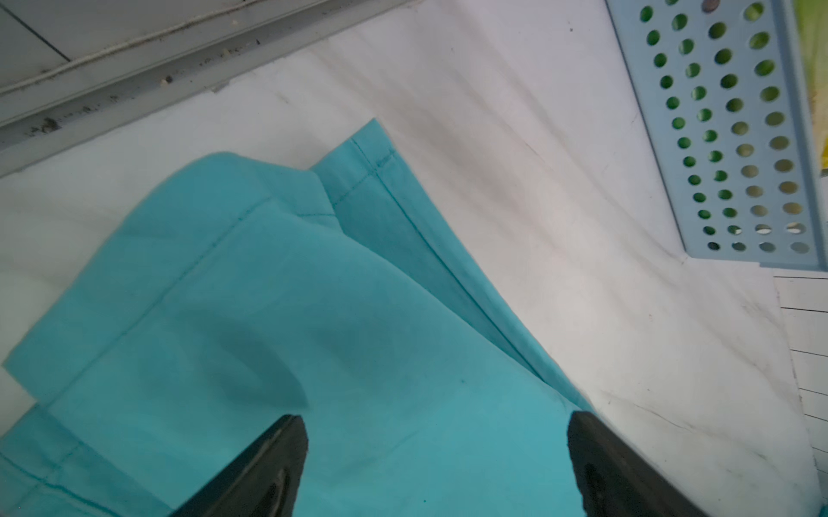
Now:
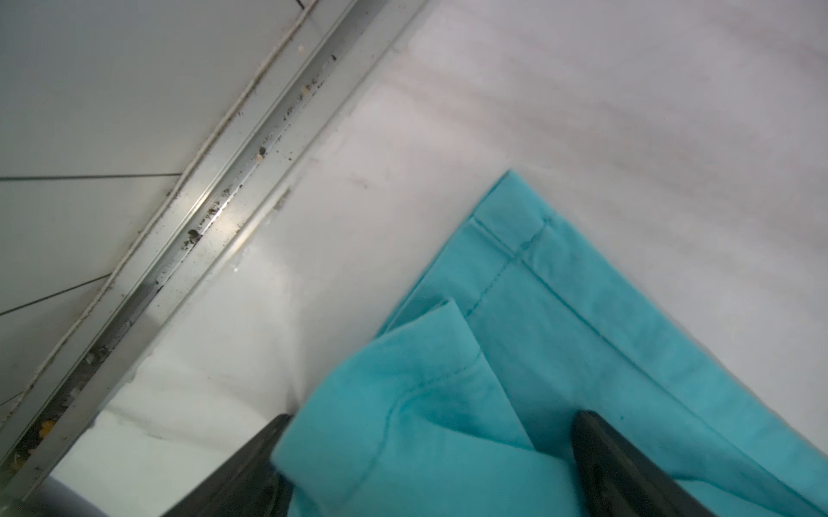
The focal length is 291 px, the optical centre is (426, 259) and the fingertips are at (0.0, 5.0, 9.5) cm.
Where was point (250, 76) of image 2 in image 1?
[182, 20]
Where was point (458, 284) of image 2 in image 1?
[337, 177]
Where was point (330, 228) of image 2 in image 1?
[254, 118]
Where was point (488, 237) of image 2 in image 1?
[358, 151]
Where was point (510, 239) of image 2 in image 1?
[371, 156]
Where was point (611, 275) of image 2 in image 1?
[422, 194]
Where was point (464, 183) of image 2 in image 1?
[349, 121]
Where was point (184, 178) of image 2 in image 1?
[72, 65]
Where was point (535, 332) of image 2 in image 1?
[381, 221]
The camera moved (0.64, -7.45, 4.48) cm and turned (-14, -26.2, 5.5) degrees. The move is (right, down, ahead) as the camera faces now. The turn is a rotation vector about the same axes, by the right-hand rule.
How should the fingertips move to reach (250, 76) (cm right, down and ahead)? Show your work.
Same point in image 1: (182, 20)
Lens distortion: small, but non-square pixels can throw off triangulation
Depth ≈ 10.2 cm
Right of the camera ≈ -6.2 cm
Down from the camera ≈ -6.0 cm
From the fingertips = (right, down, depth) - fingertips = (-6.2, -6.0, 10.2) - (0.0, 5.0, 9.5) = (-6.2, -11.0, 0.7) cm
Between the fingers? no
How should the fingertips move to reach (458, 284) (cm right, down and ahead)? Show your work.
Same point in image 1: (337, 177)
Lens distortion: small
Without the rotation = (337, 177) rotated by (14, 26.2, -5.5) degrees = (460, 100)
Parallax in y = 100 - 284 = -184 px
Pixels from centre = 100 - 259 = -159 px
Depth = (focal length · move down - pixels from centre · move ahead) / parallax = (291 · (-7.45) - (-159) · 4.48) / (-184) = (-2167.95 - (-712.32)) / (-184) = -1455.63 / (-184) = 7.9 cm
Right of the camera = (x - centre x) · depth / focal length = (458 - 426) · 7.9 / 291 = 0.9 cm
Down from the camera = (y - centre y) · depth / focal length = (284 - 259) · 7.9 / 291 = 0.7 cm
From the fingertips = (right, down, depth) - fingertips = (0.9, 0.7, 7.9) - (0.0, 5.0, 9.5) = (0.9, -4.3, -1.6) cm
Between the fingers? no
